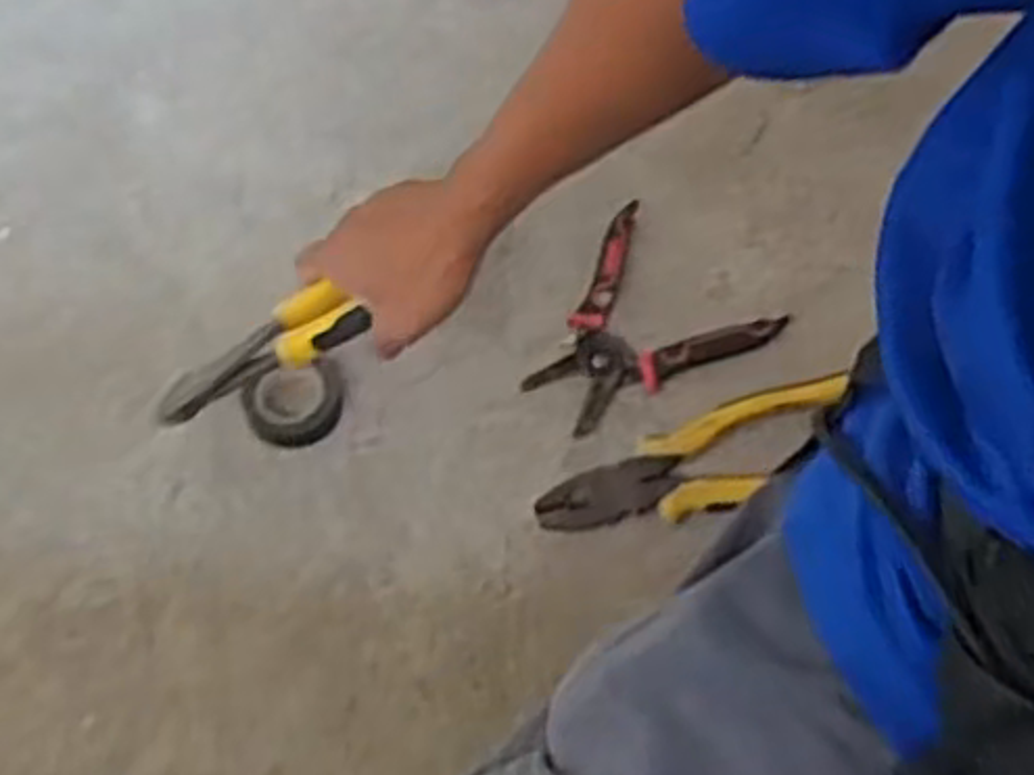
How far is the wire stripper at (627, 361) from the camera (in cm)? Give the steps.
Edges: (637, 229), (520, 388)
Physical size ~ 12.7 cm
Size in pixels = sqrt((637 - 520)**2 + (388 - 229)**2) = 197 px
Focal length ~ 1250 px
Depth = focal length * physical size / size in pixels = 1250 * 12.7 / 197 = 80.6 cm
